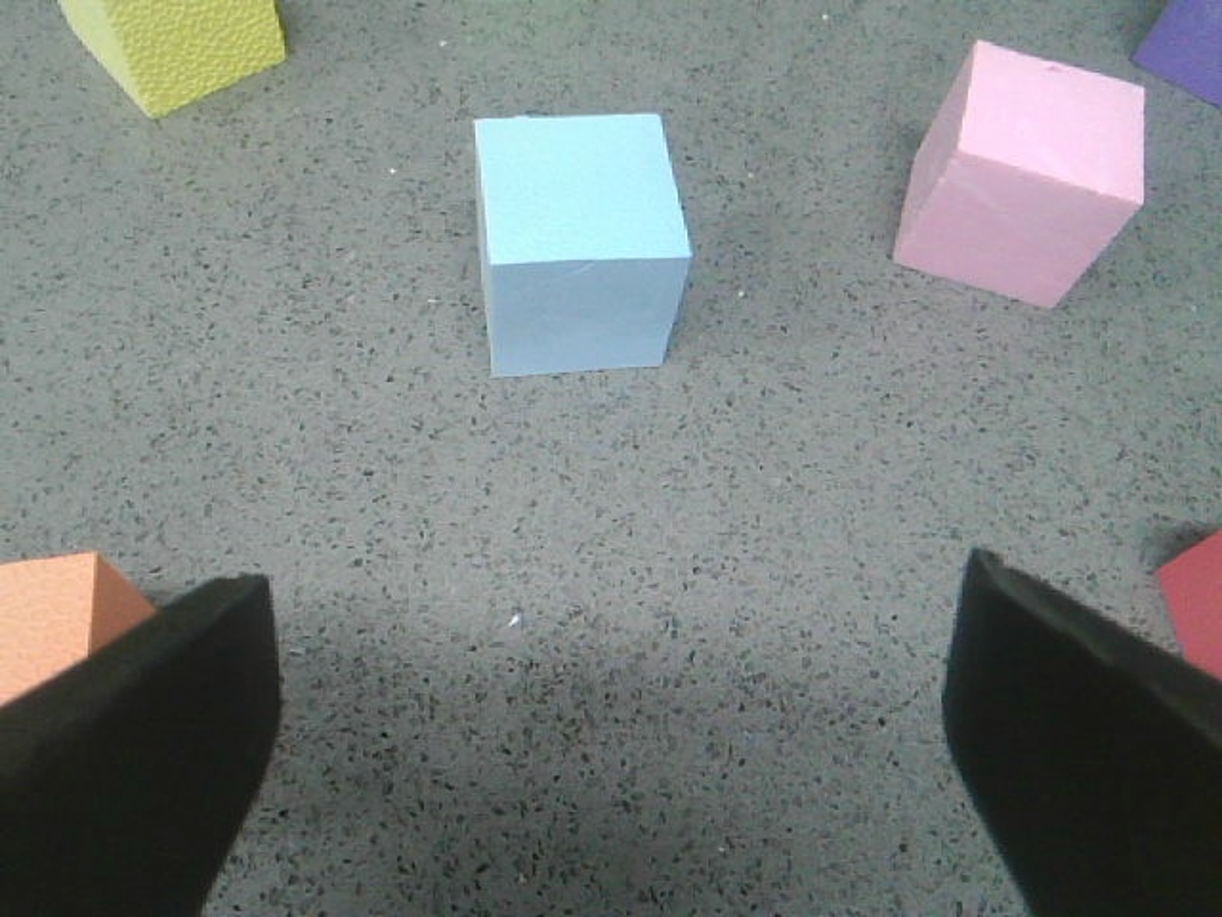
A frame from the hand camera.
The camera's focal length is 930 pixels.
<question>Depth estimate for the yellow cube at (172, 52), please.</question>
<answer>It's about 34.7 cm away.</answer>
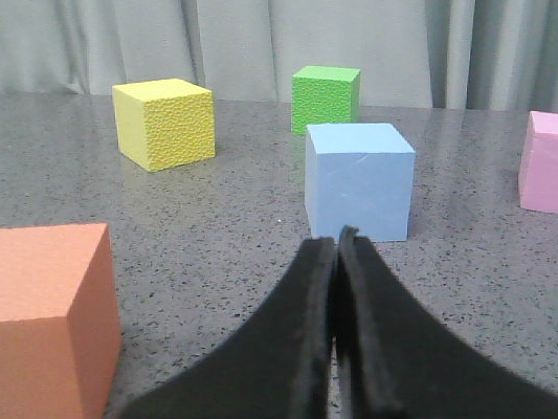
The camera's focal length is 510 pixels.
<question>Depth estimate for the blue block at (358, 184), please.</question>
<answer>It's about 30.9 cm away.</answer>
